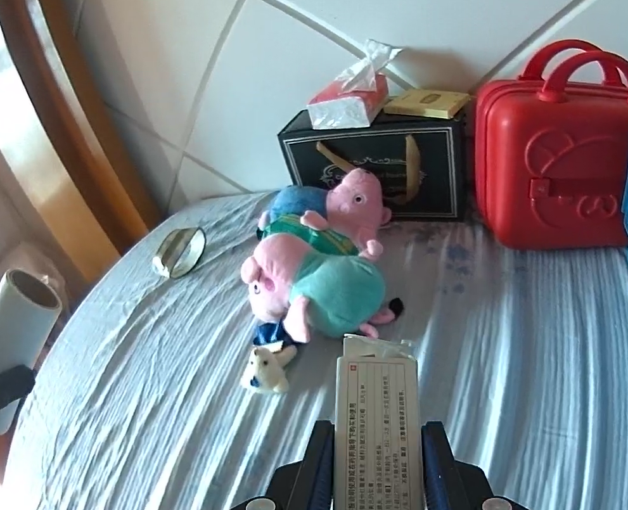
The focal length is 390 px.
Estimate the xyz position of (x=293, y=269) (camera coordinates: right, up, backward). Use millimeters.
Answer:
(-25, -17, -479)

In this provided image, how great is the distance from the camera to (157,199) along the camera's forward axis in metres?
1.029

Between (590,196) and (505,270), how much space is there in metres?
0.162

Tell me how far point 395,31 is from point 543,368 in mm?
543

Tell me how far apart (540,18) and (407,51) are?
220 millimetres

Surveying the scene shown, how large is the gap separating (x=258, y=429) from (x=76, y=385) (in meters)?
0.407

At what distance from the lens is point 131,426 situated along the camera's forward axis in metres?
0.485

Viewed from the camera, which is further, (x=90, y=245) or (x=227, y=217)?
(x=90, y=245)

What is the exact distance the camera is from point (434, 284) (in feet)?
1.690

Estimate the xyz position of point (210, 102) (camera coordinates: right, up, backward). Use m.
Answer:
(-0.226, 0.326, -0.768)

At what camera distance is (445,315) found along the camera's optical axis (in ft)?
1.544

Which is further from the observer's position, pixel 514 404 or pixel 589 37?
pixel 589 37

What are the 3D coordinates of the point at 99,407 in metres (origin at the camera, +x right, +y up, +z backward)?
(-0.359, -0.223, -0.533)

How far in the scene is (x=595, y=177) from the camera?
0.397 m

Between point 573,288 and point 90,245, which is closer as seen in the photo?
point 573,288

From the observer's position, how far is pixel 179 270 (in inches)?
27.73

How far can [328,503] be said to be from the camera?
88 millimetres

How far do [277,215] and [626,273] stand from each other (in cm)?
53.6

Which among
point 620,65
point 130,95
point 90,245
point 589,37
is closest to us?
point 620,65

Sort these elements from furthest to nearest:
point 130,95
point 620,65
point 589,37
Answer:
point 130,95 > point 589,37 > point 620,65

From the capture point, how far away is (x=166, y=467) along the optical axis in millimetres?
419

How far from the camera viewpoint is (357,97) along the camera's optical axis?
499 millimetres

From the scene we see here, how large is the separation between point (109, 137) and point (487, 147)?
808 mm
